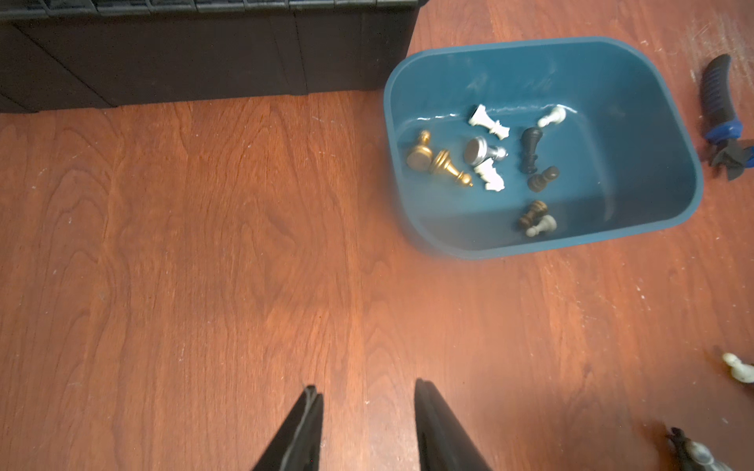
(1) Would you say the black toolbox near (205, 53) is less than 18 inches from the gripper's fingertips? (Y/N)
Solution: Y
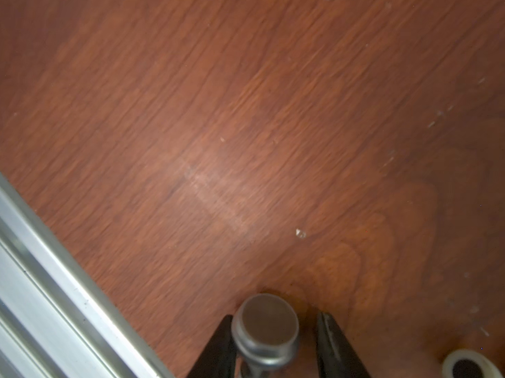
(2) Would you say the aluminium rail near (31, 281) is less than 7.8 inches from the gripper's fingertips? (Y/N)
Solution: Y
